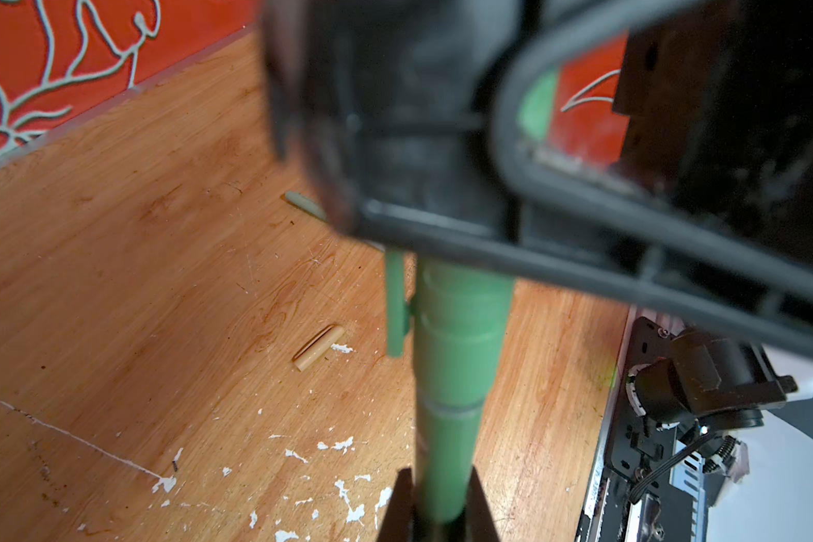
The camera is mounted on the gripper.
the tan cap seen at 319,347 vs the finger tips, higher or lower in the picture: higher
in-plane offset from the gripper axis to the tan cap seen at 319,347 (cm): 11.2 left and 12.5 down
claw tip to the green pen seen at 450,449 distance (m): 0.040
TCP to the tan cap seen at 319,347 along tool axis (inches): 9.1
